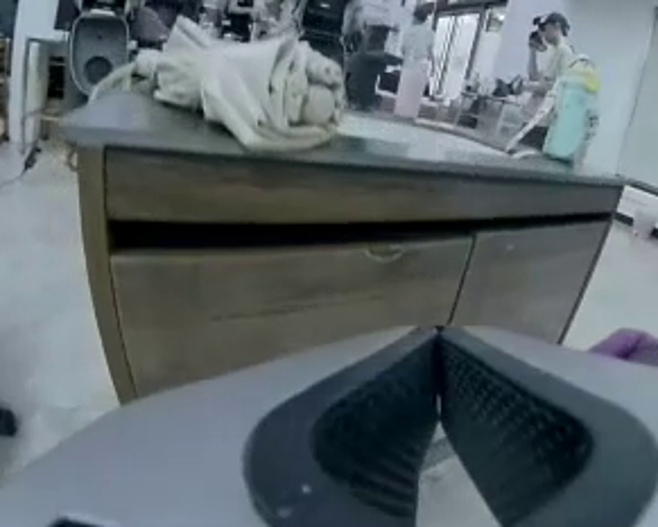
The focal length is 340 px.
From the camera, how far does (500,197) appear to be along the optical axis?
1.193ft

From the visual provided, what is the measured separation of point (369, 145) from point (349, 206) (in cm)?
6.3

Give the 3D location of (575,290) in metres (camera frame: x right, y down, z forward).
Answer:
(0.476, 0.082, 0.580)

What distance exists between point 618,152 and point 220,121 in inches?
166.35

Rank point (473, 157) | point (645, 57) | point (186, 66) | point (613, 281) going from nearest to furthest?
point (186, 66), point (473, 157), point (613, 281), point (645, 57)

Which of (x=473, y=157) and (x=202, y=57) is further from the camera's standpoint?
(x=473, y=157)

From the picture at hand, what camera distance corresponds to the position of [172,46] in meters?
0.284

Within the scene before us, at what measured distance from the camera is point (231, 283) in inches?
12.02

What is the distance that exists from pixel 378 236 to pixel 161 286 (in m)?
0.199

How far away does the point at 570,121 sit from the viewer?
1.624 feet

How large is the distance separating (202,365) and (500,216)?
36.2cm

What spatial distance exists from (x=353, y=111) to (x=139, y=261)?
0.531 meters

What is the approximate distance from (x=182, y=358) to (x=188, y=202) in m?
0.151

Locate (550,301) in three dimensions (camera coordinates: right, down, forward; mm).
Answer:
(393, 92, 554)

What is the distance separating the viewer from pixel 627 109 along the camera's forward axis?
252.1 cm

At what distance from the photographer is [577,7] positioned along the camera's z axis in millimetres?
2631

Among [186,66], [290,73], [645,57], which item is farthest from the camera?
[645,57]

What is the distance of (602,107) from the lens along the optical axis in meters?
2.774

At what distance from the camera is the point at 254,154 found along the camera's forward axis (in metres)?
0.248

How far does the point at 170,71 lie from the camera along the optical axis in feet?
0.946

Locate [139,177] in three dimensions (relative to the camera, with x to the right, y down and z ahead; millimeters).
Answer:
(-136, -53, 235)

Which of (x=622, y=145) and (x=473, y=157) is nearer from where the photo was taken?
(x=473, y=157)

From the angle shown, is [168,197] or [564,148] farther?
[564,148]
